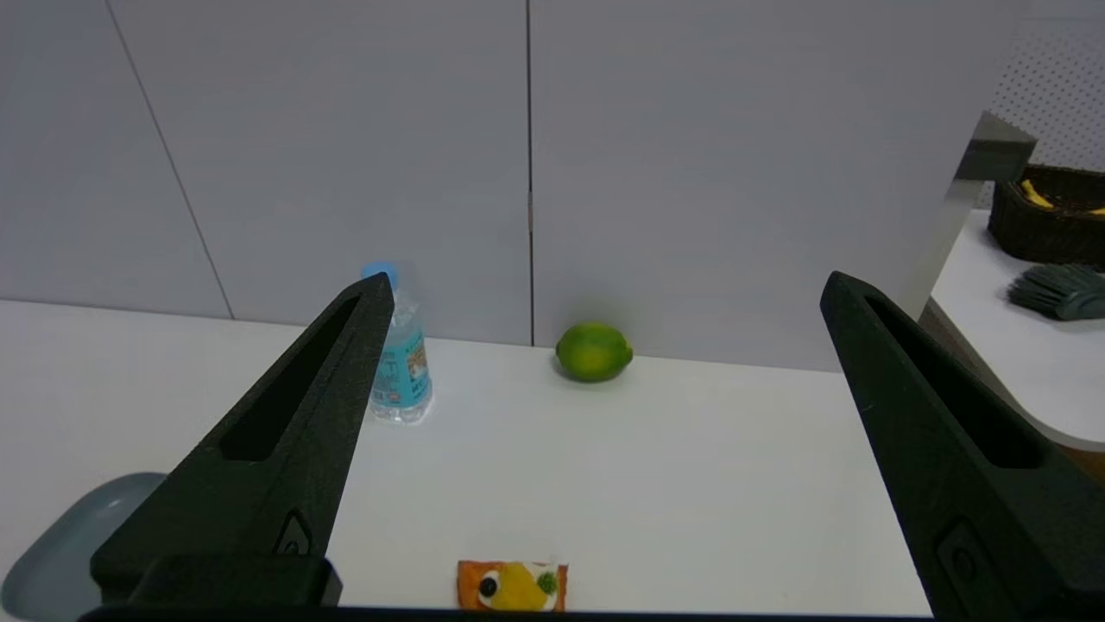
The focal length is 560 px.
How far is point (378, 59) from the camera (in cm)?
51.2
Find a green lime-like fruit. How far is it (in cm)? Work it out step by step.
Location: (592, 346)
Endpoints: (568, 330), (617, 374)
Apparent size = √((617 − 568)² + (374 − 330)²) = 66 px
Physical size ≈ 7.2 cm
Distance = focal length × physical size ÷ apparent size = 560 × 7.2 ÷ 66 = 61.1 cm
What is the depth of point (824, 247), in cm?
57.3
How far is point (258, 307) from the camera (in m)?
0.720
